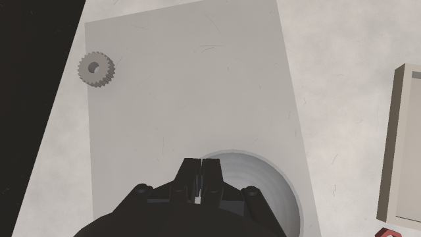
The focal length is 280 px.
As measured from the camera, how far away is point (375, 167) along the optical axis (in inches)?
10.79

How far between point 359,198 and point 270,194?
8.6 centimetres

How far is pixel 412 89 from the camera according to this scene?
0.280m

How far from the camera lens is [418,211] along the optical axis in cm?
26.0

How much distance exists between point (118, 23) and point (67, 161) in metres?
0.173

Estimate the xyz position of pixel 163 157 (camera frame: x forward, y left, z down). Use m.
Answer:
(0.302, 0.051, 0.043)

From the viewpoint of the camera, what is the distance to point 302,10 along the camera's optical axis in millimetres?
311

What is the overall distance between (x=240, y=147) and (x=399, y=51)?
0.194m

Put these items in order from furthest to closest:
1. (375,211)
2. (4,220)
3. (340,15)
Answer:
(4,220), (340,15), (375,211)

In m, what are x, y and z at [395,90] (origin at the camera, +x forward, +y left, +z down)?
(0.277, -0.185, -0.028)

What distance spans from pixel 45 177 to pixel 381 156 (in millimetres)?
361

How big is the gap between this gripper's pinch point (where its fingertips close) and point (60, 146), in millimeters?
244

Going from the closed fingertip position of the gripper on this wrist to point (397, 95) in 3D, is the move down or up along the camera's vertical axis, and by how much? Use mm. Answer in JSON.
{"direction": "up", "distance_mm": 49}

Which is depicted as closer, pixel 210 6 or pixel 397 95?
pixel 397 95

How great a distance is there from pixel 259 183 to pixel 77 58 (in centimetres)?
25.8

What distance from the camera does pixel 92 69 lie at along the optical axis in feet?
1.068

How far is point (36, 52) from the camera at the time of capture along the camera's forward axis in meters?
0.631

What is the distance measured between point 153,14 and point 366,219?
0.320 m

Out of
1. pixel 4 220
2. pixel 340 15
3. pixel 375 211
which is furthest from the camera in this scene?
pixel 4 220

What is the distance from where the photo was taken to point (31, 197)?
0.313 meters

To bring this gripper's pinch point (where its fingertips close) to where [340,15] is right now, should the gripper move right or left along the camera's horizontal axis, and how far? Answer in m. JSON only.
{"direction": "right", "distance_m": 0.147}

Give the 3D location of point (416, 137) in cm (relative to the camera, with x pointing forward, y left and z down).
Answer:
(27.1, -20.1, 1.9)

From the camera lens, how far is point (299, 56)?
0.303 meters

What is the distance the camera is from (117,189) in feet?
0.990

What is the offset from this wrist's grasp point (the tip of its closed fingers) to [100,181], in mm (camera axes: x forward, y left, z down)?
(163, 117, 43)
